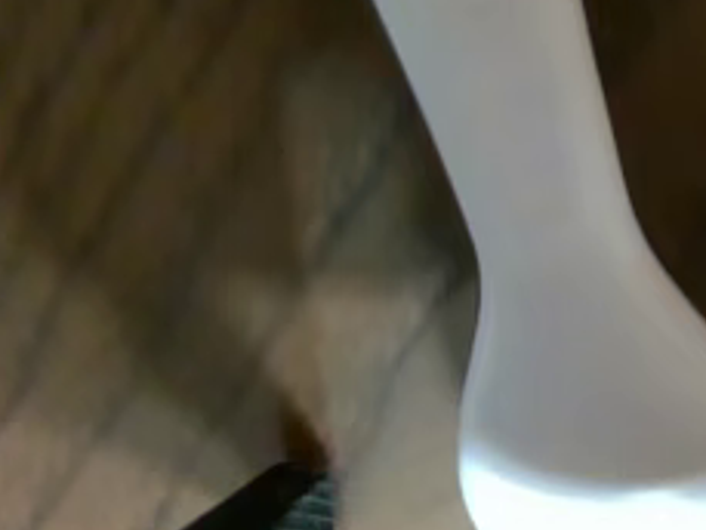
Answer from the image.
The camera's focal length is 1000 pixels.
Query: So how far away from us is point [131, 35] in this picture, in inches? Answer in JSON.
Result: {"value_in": 3}
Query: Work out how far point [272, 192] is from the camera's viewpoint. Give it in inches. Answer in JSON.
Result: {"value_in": 3}
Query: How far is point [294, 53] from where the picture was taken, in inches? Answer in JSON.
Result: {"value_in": 3}
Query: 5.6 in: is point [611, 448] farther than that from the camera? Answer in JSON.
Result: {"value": false}
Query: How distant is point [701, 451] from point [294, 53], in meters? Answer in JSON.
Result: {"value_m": 0.04}
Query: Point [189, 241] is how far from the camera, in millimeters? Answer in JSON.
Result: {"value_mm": 87}
